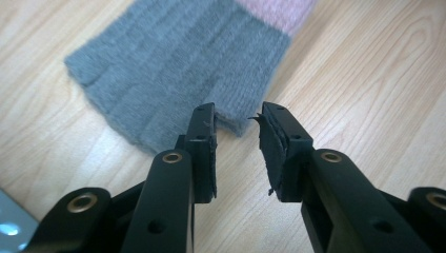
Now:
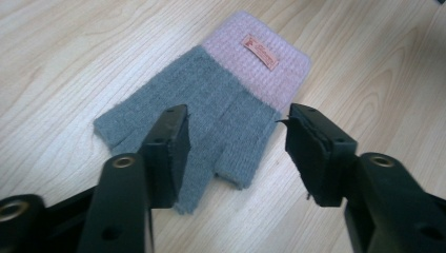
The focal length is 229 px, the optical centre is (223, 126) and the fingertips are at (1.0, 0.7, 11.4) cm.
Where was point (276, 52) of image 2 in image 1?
out of view
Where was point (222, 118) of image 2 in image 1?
[213, 46]
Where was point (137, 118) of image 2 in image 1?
[112, 53]
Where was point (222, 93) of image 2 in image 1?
[211, 13]
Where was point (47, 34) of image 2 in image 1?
out of view
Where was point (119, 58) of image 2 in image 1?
out of view
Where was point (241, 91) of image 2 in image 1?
[236, 10]
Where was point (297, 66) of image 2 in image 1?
out of view
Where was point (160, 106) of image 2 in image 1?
[138, 38]
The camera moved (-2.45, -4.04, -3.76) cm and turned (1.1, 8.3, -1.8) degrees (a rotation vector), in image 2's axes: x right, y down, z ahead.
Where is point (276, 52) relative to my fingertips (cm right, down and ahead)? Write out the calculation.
Same point in image 1: out of view, so can't triangulate
Depth by eye ≈ 17.6 cm
Right of the camera = (x - centre x) * depth / focal length = (276 - 223) * 17.6 / 229 = 4.1 cm
Down from the camera = (y - centre y) * depth / focal length = (52 - 126) * 17.6 / 229 = -5.7 cm
From the fingertips = (right, down, depth) - fingertips = (4.1, -5.7, 17.6) - (1.0, 0.7, 11.4) = (3.1, -6.4, 6.2) cm
Is that point where the fingertips would close? no
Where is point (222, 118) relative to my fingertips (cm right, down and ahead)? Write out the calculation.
Same point in image 1: (213, 46)
Lens distortion: small
Without the rotation = (213, 46) rotated by (-1.1, -8.3, 1.8) degrees = (182, 49)
Parallax in y = 49 - 118 = -69 px
Pixels from centre = 49 - 126 = -77 px
Depth = (focal length * move down - pixels from centre * move ahead) / parallax = (229 * (-4.04) - (-77) * (-3.76)) / (-69) = (-925.16 - 289.52) / (-69) = -1214.68 / (-69) = 17.6 cm
Right of the camera = (x - centre x) * depth / focal length = (222 - 223) * 17.6 / 229 = -0.1 cm
Down from the camera = (y - centre y) * depth / focal length = (118 - 126) * 17.6 / 229 = -0.6 cm
From the fingertips = (right, down, depth) - fingertips = (-0.1, -0.6, 17.6) - (1.0, 0.7, 11.4) = (-1.1, -1.3, 6.2) cm
Is that point where the fingertips would close? no
